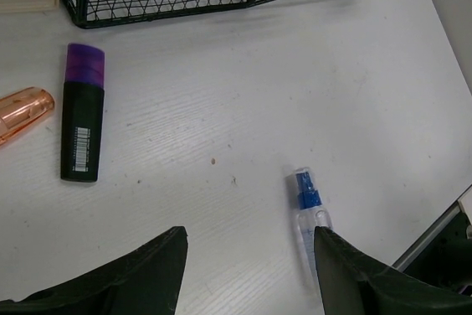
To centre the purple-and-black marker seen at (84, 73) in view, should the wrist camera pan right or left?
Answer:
left
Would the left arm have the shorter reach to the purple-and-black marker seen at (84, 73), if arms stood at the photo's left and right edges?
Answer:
yes
